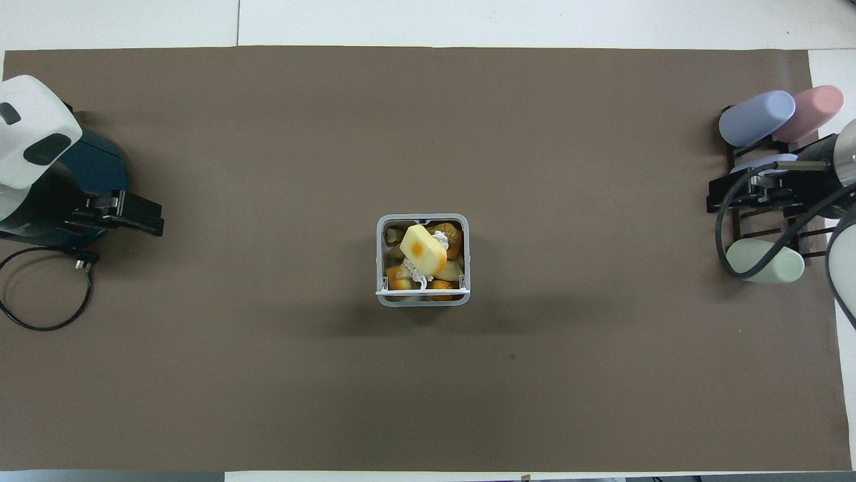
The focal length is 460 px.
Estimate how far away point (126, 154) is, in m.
0.87
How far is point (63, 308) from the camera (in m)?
0.84
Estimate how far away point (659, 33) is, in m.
0.91
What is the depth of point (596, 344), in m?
0.84
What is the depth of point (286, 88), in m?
0.89
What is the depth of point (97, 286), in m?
0.85
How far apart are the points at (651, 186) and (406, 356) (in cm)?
56.3
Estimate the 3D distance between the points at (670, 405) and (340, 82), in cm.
85.7
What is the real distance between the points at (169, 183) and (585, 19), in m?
0.87
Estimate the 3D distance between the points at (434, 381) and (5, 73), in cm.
103.5
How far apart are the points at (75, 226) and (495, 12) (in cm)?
80.0
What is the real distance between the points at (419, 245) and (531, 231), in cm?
24.8
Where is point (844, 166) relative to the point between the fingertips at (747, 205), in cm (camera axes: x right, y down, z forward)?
-4.2, -1.8, -17.2
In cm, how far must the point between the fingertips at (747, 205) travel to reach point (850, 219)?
28.7
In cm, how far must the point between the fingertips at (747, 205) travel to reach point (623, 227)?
31.6
